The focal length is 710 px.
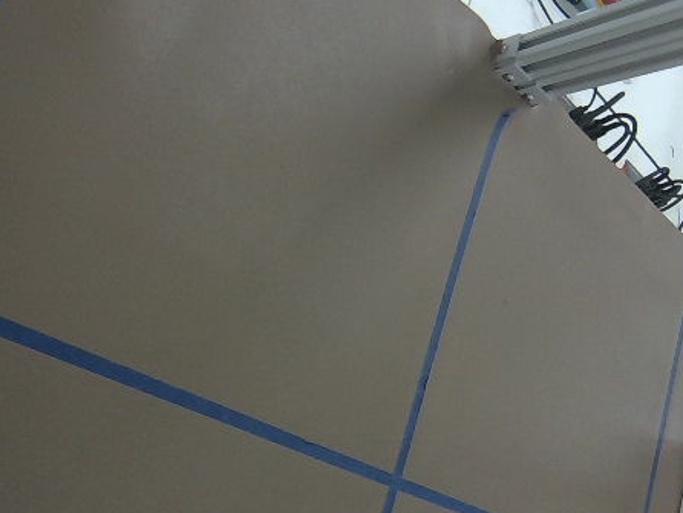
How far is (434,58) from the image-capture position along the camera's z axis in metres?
0.607

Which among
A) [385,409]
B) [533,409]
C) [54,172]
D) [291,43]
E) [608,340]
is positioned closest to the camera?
[54,172]

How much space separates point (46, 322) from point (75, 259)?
39 mm

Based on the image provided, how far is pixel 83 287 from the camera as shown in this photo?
409mm

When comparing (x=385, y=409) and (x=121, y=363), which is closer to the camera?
(x=121, y=363)

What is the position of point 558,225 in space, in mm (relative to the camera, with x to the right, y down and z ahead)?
(215, -30, 711)

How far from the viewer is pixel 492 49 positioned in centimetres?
65.0

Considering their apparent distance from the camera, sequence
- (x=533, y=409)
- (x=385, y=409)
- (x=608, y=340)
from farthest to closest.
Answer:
(x=608, y=340)
(x=533, y=409)
(x=385, y=409)

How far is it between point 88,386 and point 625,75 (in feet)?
1.597

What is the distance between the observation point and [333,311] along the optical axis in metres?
0.525

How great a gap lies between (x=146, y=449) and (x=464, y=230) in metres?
0.329

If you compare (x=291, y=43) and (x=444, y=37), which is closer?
(x=291, y=43)

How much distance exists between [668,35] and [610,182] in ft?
0.810

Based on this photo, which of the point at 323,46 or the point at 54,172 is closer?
the point at 54,172

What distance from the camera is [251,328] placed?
48.0 cm

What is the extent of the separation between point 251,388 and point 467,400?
8.72 inches

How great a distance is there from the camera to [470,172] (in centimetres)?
63.1

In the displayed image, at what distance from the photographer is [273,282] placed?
49.3 centimetres

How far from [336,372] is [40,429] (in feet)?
0.694

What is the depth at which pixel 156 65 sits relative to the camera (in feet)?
1.462

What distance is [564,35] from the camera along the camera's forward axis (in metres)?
0.603

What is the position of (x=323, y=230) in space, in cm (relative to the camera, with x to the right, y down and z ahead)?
(-1.3, -1.9, 52.3)

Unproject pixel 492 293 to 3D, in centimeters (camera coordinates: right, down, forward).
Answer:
(13.6, 3.3, 64.3)
